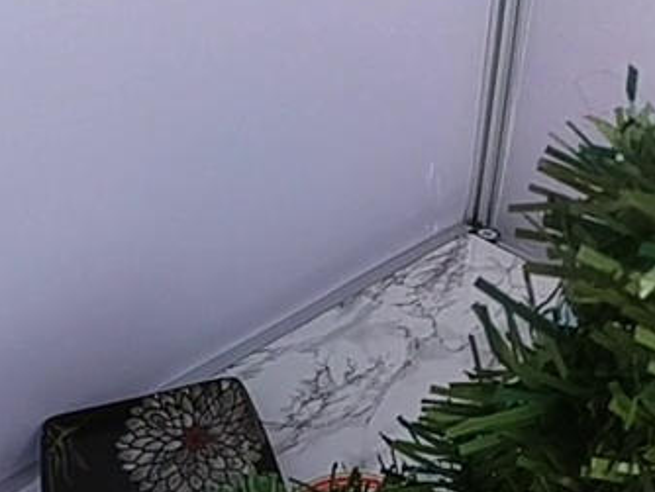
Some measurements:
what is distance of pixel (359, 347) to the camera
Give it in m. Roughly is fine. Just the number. 0.67
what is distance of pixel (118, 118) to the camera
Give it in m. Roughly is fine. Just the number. 0.51
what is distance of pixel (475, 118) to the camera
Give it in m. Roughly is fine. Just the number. 0.84
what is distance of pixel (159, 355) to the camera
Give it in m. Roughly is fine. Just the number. 0.63
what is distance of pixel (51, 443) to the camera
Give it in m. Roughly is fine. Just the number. 0.53
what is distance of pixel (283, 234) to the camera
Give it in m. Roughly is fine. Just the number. 0.68
